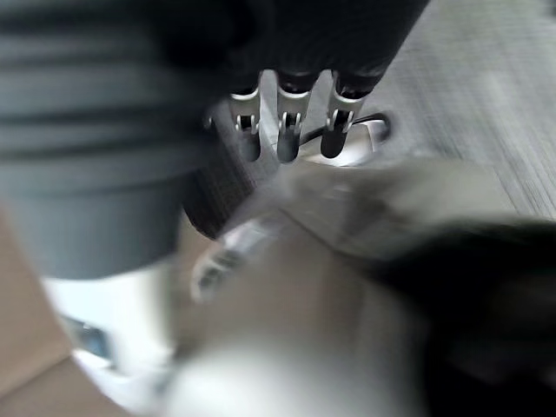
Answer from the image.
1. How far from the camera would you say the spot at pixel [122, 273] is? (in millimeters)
71 millimeters
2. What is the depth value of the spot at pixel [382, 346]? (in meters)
0.114 meters
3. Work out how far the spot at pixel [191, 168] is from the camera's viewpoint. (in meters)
0.066 meters
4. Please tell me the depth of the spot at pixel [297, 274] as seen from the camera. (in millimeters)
147 millimeters
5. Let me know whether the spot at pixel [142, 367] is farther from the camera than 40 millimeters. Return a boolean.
True
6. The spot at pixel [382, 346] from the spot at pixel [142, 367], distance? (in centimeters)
9.5 centimeters
